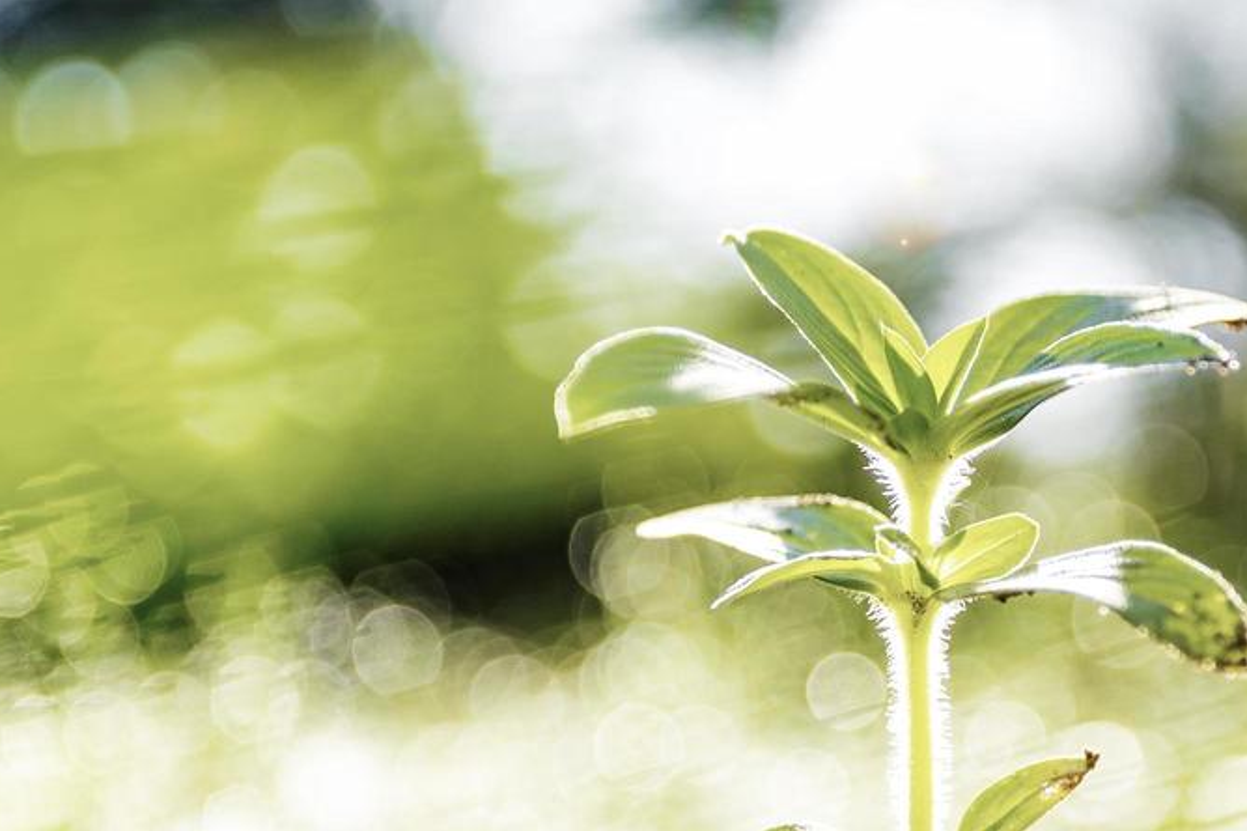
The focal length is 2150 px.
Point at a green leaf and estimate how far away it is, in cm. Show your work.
Pixel: (691, 383)
Opposite edges: (568, 374), (882, 424)
Apparent size = √((882 - 568)² + (424 - 374)²) = 318 px
Actual size ≈ 4.1 cm
Distance = focal length · actual size / apparent size = 2150 · 4.1 / 318 = 27.7 cm
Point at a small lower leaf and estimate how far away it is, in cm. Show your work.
Pixel: (811, 574)
Opposite edges: (714, 598), (882, 564)
Apparent size = √((882 - 714)² + (598 - 564)²) = 171 px
Actual size ≈ 2.3 cm
Distance = focal length · actual size / apparent size = 2150 · 2.3 / 171 = 28.9 cm
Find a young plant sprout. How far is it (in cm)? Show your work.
Pixel: (919, 486)
Opposite edges: (766, 228), (1085, 775)
Apparent size = √((1085 - 766)² + (775 - 228)²) = 633 px
Actual size ≈ 8.9 cm
Distance = focal length · actual size / apparent size = 2150 · 8.9 / 633 = 30.2 cm
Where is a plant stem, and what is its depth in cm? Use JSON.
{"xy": [919, 693], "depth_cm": 31.3}
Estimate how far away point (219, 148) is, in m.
0.366
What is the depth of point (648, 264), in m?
0.433
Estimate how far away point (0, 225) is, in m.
0.347
